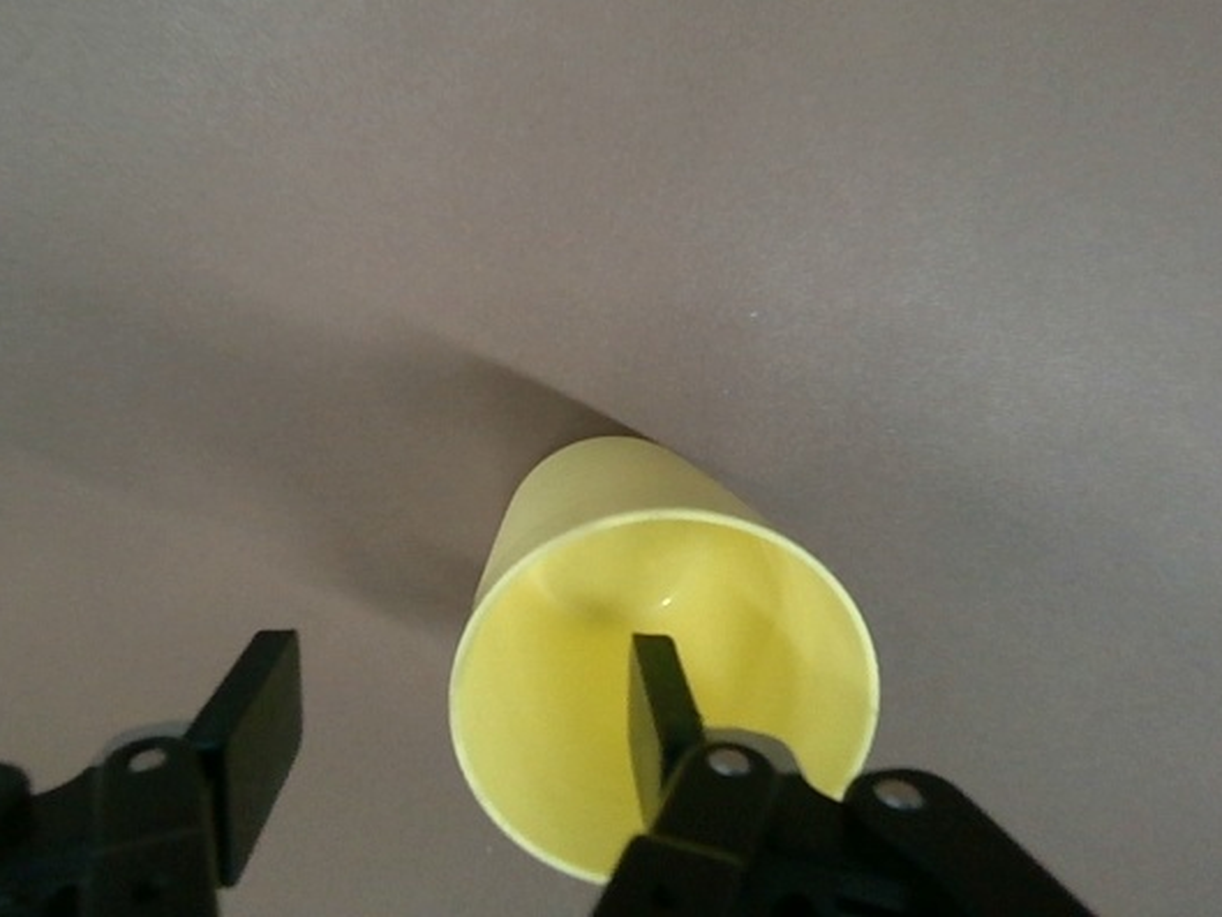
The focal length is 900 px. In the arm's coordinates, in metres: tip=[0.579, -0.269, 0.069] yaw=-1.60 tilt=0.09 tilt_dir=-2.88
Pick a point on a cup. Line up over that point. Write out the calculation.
Cup: pixel (539, 638)
Spot straight below the gripper: (461, 711)
Offset right in the image ≈ 0.016 m
Offset up in the image ≈ -0.012 m, after correcting for the viewing angle (in raw pixels, the point is above the landing spot)
Image right, in the arm's axes = (cos(yaw), sin(yaw)) = (cos(-1.60), sin(-1.60)) = (-0.029, -1.000)
Image up, in the arm's axes = (-sin(yaw), cos(yaw)) = (1.000, -0.029)
Move = offset right * image right + offset up * image up = 0.016 * (-0.029, -1.000) + (-0.012) * (1.000, -0.029) = (-0.012, -0.016) m
Target = tip + move = (0.579, -0.269) + (-0.012, -0.016) = (0.567, -0.285) m
Length of the move = sqrt((-0.012)^2 + (-0.016)^2) = 0.02000 m
Lined up to begin with (within 0.02 m)? 0.02000 >= 0.02, so no
